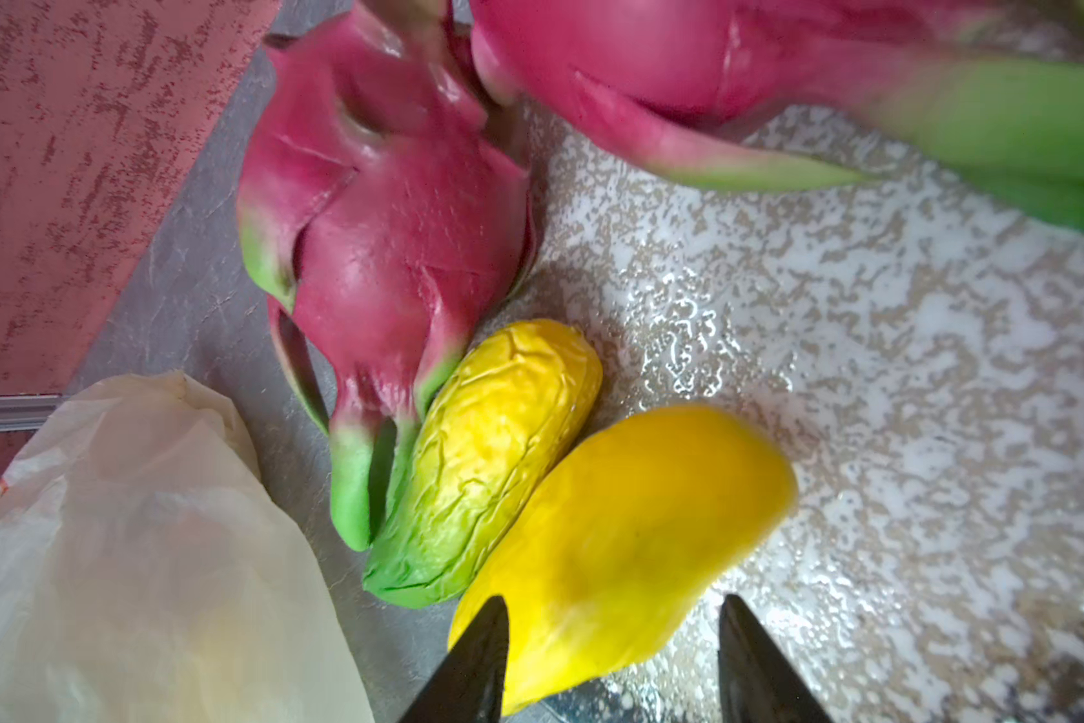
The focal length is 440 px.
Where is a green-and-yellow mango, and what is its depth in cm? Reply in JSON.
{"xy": [483, 463], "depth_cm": 13.7}
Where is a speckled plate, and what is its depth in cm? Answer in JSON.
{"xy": [933, 402], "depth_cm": 11.6}
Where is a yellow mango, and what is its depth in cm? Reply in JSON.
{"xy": [630, 536], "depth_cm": 10.7}
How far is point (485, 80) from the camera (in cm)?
12.0
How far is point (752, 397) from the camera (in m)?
0.140
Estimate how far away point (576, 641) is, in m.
0.107
